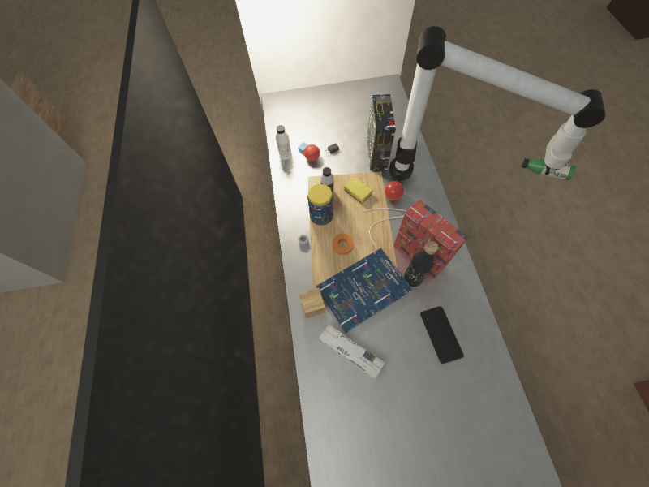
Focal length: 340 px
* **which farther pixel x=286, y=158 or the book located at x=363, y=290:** pixel x=286, y=158
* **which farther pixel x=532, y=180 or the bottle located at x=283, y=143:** pixel x=532, y=180
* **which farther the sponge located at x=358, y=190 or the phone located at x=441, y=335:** sponge
